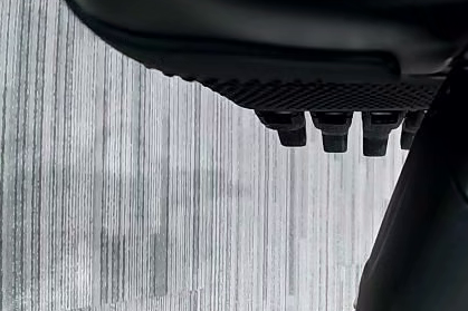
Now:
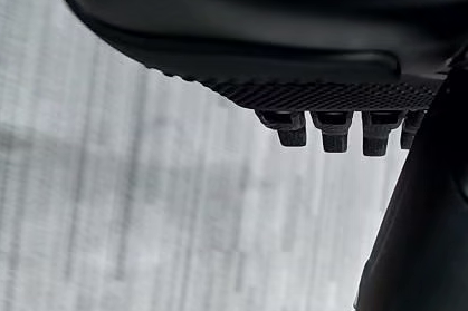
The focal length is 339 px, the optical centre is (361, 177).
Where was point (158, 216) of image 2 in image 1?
[305, 242]
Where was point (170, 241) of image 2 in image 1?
[313, 259]
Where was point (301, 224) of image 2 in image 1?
hidden
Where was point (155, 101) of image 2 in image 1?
[296, 162]
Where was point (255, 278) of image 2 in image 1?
hidden
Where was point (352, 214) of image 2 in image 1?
hidden
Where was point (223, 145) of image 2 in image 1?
[336, 183]
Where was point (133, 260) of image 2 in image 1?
[295, 275]
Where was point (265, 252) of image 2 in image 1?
hidden
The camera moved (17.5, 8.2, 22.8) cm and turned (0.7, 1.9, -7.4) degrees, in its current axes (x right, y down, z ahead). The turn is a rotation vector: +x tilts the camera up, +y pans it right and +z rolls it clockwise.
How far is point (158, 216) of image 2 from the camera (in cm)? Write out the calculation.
Match in image 1: (305, 242)
Lens distortion: small
With the camera's turn undone = (305, 242) rotated by (-0.7, -1.9, 7.4) degrees = (285, 238)
Shift in x = 285 − 158 = 127 px
Pixels from centre = 285 − 361 = -76 px
Depth = (focal length × move right − pixels from centre × move ahead) / shift = (339 × 17.5 − (-76) × 22.8) / 127 = (5932.5 − (-1732.8)) / 127 = 7665.3 / 127 = 60.4 cm
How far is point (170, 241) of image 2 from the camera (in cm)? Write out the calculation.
Match in image 1: (313, 259)
Lens distortion: small
With the camera's turn undone = (313, 259) rotated by (-0.7, -1.9, 7.4) degrees = (291, 256)
Shift in x = 291 − 170 = 121 px
Pixels from centre = 291 − 361 = -70 px
Depth = (focal length × move right − pixels from centre × move ahead) / shift = (339 × 17.5 − (-70) × 22.8) / 121 = (5932.5 − (-1596)) / 121 = 7528.5 / 121 = 62.2 cm
